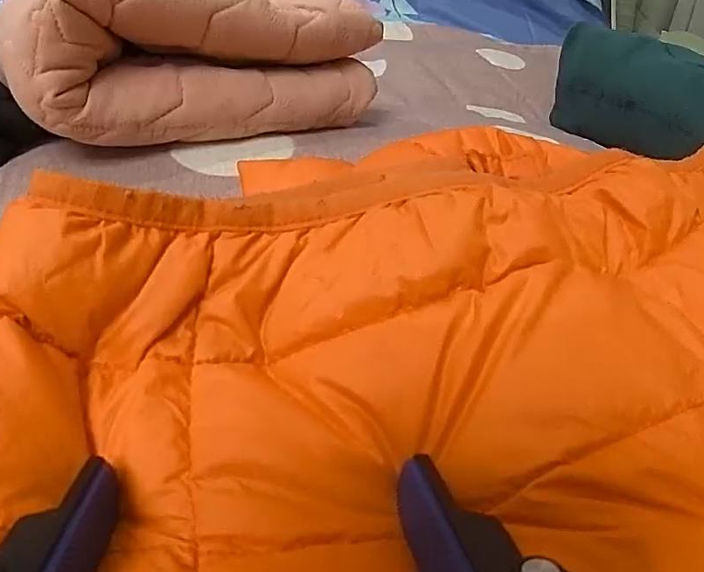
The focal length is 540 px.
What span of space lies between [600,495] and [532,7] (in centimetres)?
114.9

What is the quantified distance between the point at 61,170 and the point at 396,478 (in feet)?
0.742

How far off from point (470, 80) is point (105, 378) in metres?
0.579

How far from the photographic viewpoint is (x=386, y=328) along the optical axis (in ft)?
0.440

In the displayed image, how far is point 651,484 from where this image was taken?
105 mm

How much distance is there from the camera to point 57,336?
0.399 ft

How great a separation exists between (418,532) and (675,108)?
0.447m

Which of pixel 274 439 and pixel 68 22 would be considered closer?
pixel 274 439

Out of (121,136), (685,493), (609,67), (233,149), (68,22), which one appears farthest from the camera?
(609,67)

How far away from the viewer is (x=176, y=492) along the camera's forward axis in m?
0.102

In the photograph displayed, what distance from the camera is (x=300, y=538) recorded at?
9.9 cm

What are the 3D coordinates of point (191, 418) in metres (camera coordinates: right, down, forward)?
(-0.036, 0.030, 0.116)

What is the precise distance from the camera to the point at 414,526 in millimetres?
100

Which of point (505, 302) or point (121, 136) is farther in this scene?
point (121, 136)

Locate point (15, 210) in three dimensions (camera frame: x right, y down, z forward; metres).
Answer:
(-0.092, -0.023, 0.128)

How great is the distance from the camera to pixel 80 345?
0.410ft

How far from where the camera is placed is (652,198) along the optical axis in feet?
0.537

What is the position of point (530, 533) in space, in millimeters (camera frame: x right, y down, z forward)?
(41, 52, 104)

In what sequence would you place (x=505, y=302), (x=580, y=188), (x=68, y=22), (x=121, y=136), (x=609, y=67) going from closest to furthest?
(x=505, y=302) < (x=580, y=188) < (x=68, y=22) < (x=121, y=136) < (x=609, y=67)

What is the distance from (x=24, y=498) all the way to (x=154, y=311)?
6.0cm

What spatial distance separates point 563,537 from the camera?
103 mm

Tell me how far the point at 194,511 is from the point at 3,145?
9.45 inches
